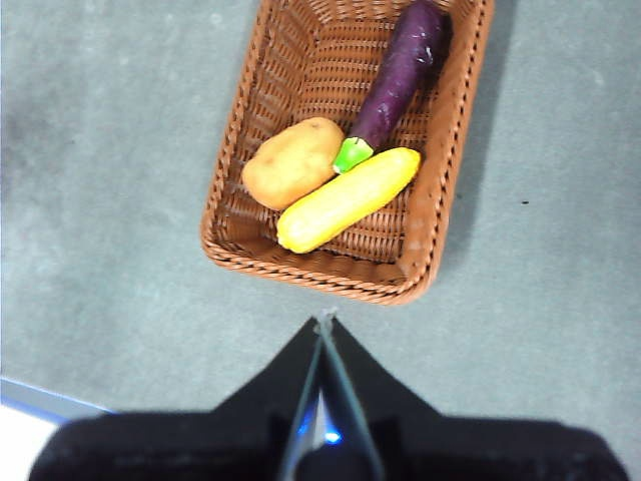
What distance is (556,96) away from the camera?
389 mm

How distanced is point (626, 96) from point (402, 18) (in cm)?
19.7

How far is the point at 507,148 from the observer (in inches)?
15.33

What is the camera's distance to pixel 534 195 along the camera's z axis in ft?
1.240

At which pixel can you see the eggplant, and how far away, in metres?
(400, 71), 0.362 metres

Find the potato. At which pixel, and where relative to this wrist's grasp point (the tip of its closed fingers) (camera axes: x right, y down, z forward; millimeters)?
[292,161], offset (-29, -90, 229)

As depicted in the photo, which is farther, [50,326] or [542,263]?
[50,326]

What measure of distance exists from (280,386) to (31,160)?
0.522 metres

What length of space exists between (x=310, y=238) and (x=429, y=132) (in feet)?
0.450

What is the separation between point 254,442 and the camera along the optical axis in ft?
0.175

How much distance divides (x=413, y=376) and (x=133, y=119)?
375 mm

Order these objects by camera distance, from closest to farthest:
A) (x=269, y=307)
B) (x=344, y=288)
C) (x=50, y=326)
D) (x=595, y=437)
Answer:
(x=595, y=437)
(x=344, y=288)
(x=269, y=307)
(x=50, y=326)

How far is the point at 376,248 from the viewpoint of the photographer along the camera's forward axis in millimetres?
389

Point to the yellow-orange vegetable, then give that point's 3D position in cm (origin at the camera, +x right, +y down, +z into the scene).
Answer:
(348, 198), at (1.5, -3.2, 35.7)

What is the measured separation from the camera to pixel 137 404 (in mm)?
415

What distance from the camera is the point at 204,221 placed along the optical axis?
14.39 inches

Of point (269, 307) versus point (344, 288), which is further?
point (269, 307)

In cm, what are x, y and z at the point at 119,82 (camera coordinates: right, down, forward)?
(-22.3, -16.7, 48.5)

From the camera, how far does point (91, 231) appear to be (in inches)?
18.04

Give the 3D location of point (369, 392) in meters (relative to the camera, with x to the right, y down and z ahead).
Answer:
(0.008, 0.029, 0.086)
